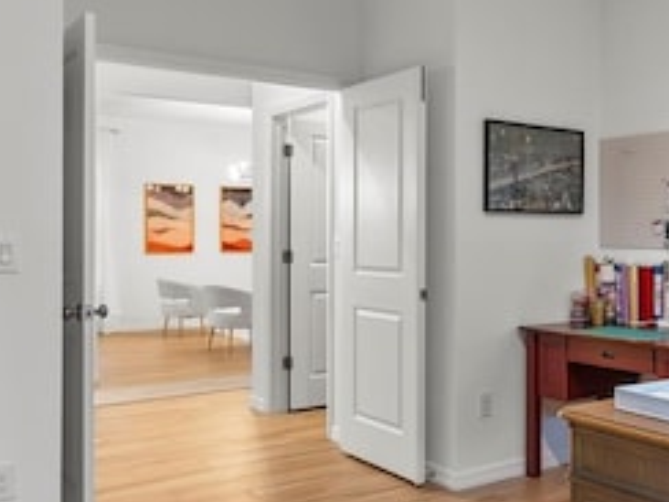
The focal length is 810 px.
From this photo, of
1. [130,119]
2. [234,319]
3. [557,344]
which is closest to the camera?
[557,344]

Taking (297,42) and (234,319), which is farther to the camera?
(234,319)

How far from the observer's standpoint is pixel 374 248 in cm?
416

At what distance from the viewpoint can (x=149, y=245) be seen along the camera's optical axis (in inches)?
421

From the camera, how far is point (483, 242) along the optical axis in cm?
383

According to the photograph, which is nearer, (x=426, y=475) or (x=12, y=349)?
(x=12, y=349)

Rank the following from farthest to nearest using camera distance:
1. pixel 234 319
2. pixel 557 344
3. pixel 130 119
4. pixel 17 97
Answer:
1. pixel 130 119
2. pixel 234 319
3. pixel 557 344
4. pixel 17 97

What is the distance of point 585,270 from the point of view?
4.04 m

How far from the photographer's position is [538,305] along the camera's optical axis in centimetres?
400

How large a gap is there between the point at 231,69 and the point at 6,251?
1.55 metres

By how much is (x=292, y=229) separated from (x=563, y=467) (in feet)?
8.07

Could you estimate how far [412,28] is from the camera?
13.2 ft

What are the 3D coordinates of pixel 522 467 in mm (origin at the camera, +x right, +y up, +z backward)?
(952, -1084, -3974)

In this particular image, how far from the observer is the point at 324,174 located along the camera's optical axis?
5.64m

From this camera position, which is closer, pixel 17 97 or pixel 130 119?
pixel 17 97

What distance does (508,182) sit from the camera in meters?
3.86

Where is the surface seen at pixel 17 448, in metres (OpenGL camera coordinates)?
(-0.99, -0.64, -2.93)

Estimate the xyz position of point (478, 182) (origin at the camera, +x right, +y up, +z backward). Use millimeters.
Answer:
(701, 329, -3807)

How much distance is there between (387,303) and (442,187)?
0.64m

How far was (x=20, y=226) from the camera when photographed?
2918 mm

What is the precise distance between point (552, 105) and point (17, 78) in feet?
7.80

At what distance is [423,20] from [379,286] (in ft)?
4.38

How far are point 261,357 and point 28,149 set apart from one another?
2.98m
